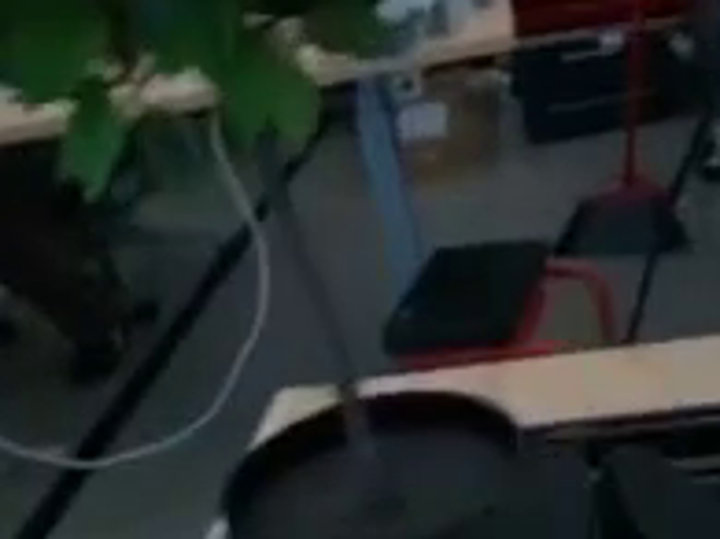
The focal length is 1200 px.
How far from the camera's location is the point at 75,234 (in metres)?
3.085

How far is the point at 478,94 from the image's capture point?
384.9 cm

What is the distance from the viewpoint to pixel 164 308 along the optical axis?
11.062 ft

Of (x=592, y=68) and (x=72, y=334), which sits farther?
(x=592, y=68)

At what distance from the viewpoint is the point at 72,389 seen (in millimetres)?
3009

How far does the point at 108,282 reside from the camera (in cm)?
309.2

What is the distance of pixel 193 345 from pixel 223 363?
18.3 cm

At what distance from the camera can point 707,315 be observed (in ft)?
8.039

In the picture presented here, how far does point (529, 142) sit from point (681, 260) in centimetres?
119.9

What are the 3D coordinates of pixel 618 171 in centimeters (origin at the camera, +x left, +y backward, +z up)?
(-76.1, -345.7, 28.6)

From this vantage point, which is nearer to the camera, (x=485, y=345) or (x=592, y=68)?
(x=485, y=345)

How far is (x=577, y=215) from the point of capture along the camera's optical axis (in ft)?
9.850

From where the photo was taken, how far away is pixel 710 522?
0.275 feet

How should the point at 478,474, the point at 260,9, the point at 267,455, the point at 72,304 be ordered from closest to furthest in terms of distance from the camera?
the point at 260,9, the point at 478,474, the point at 267,455, the point at 72,304

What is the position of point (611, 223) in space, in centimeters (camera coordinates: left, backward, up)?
(-61.7, -288.5, 11.2)

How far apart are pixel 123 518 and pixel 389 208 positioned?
0.798 metres

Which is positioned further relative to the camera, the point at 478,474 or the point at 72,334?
the point at 72,334

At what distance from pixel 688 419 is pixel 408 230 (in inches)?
70.97

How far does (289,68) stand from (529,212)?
9.807 ft

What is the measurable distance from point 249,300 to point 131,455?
78.2 centimetres

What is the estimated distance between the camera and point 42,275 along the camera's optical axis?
9.745 feet

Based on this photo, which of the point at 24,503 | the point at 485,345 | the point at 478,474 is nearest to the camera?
the point at 478,474

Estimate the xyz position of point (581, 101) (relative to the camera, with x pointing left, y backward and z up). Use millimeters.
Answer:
(-695, -3697, 523)
